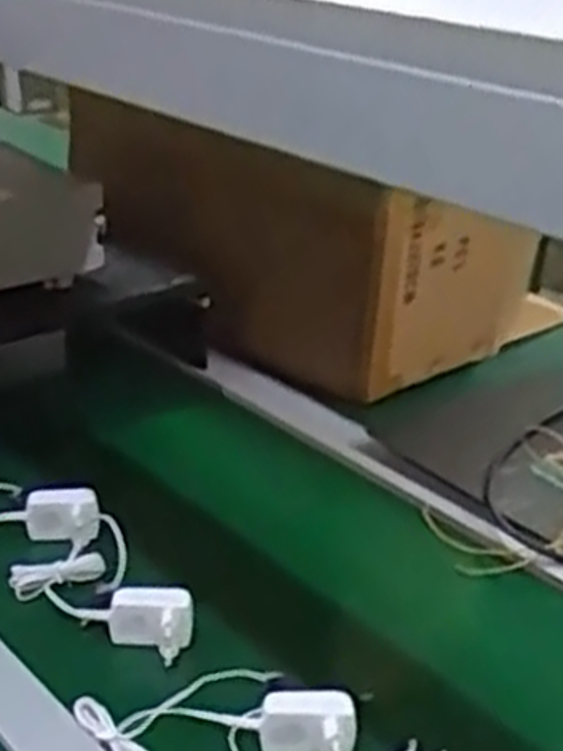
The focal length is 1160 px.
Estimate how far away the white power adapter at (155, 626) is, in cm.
85.2
